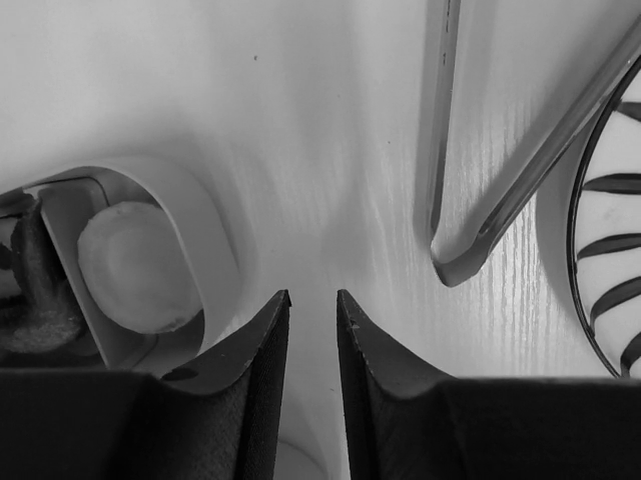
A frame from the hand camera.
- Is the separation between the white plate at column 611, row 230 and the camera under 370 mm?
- Yes
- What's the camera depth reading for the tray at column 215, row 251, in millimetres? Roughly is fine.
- 179 mm
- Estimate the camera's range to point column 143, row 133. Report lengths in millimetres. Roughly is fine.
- 191 mm
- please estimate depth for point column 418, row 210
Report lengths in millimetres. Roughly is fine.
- 174 mm
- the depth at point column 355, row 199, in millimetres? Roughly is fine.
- 179 mm
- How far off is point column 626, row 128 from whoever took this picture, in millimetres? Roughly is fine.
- 140 mm
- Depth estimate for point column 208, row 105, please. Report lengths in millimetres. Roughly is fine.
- 180 mm
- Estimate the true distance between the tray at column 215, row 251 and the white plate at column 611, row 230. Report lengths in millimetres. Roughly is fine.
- 164 mm
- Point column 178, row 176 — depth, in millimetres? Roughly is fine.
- 179 mm
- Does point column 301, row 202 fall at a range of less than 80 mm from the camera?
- No
